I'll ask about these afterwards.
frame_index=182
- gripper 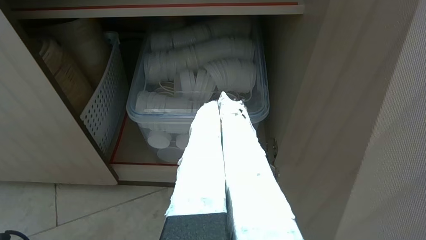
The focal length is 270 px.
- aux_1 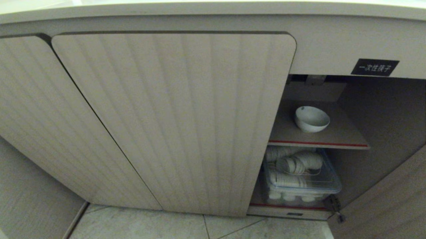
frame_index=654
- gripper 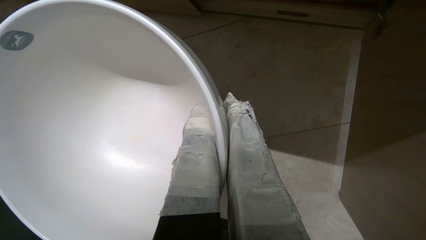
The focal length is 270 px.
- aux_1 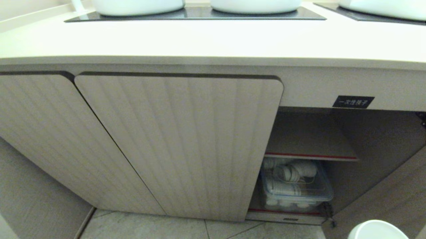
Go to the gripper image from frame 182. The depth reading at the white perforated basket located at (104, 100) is 0.674 m.
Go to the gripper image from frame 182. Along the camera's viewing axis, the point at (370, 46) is 0.252 m out.
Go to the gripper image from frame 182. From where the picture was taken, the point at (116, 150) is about 0.761 m away.
